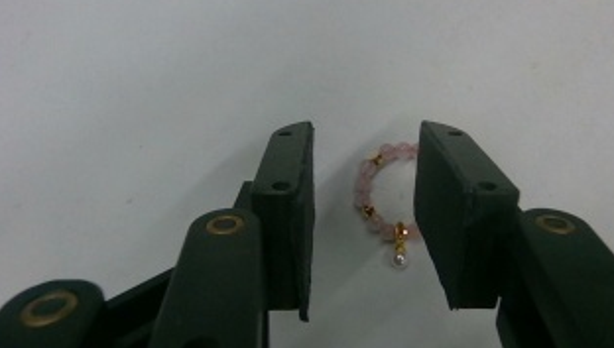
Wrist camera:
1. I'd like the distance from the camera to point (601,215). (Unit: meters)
0.112 meters
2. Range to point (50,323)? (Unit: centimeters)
5.7 centimeters
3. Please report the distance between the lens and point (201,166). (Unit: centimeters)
12.5 centimeters
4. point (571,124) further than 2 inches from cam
yes
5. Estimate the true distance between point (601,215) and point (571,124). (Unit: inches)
1.0 inches
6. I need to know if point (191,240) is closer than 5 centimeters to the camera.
no
